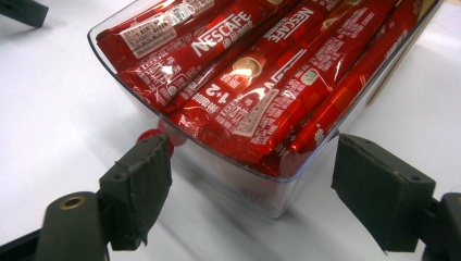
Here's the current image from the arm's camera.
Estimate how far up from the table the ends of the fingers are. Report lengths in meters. ~0.030 meters.
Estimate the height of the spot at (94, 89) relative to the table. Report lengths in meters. ~0.000 meters.
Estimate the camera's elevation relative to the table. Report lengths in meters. ~0.123 meters.
